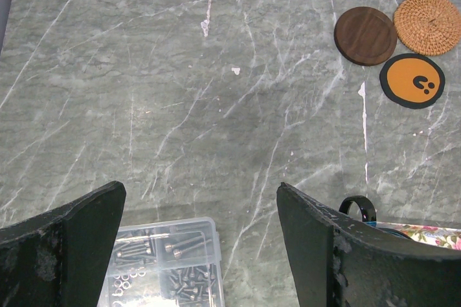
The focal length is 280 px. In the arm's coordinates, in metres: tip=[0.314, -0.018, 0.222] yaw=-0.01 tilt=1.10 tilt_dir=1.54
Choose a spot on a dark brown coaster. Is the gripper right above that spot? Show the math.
Dark brown coaster: pixel (364, 33)
Going straight down, the gripper lands at: (197, 201)
Gap right in the image ~ 0.233 m
Gap up in the image ~ 0.238 m
Image right, in the arm's axes = (cos(yaw), sin(yaw)) = (cos(-0.01), sin(-0.01)) = (1.000, -0.010)
Image up, in the arm's axes = (-sin(yaw), cos(yaw)) = (0.010, 1.000)
Move = gap right * image right + gap up * image up = 0.233 * (1.000, -0.010) + 0.238 * (0.010, 1.000) = (0.235, 0.236) m
Target = tip + move = (0.314, -0.018) + (0.235, 0.236) = (0.549, 0.218) m
Distance to move = sqrt(0.235**2 + 0.236**2) = 0.333 m
Lined up (within 0.02 m)? 0.333 >= 0.02, so no
